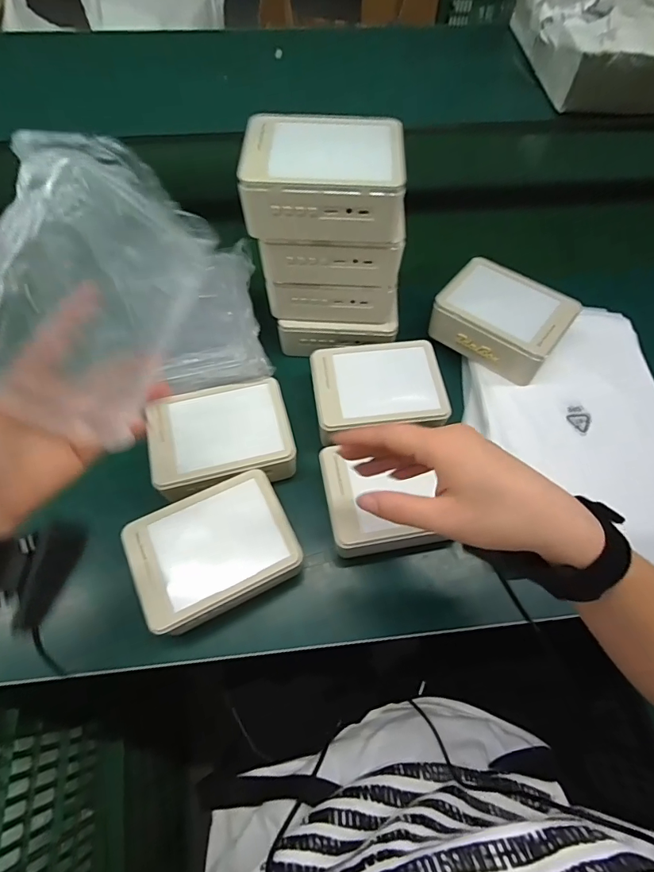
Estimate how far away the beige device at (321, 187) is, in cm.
41.4
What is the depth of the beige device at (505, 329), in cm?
53.7
